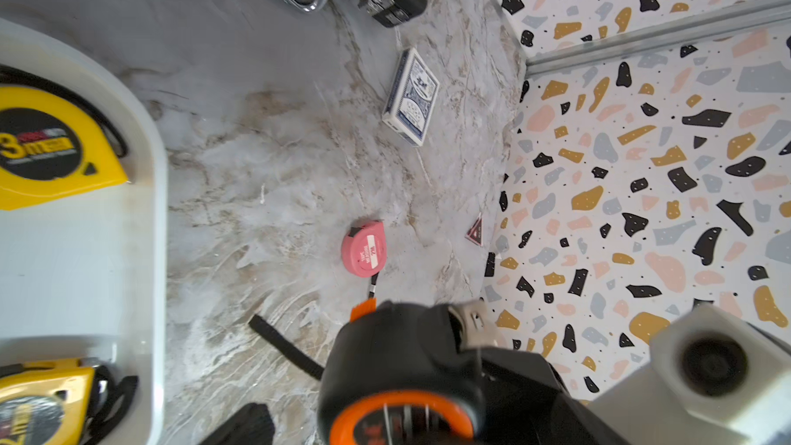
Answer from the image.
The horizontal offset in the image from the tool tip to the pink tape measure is 5.9 cm to the left.
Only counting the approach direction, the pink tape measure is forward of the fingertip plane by 25.1 cm.
